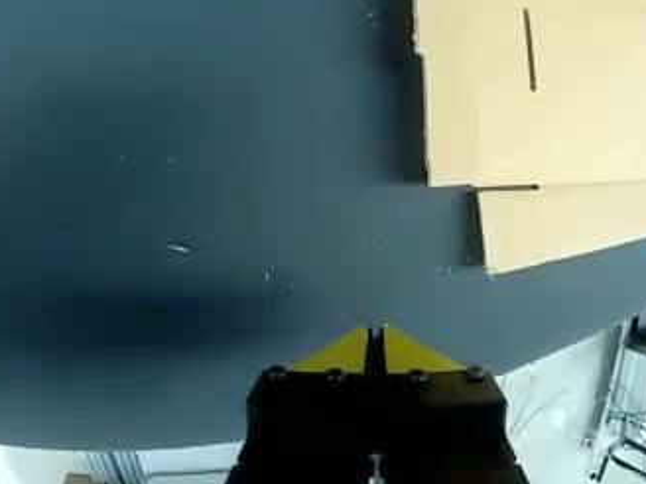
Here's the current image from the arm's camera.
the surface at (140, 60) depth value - 12.3 centimetres
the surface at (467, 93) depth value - 15.9 centimetres
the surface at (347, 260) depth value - 15.9 centimetres
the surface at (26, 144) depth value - 11.5 centimetres
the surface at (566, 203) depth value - 19.1 centimetres
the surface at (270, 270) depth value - 15.0 centimetres
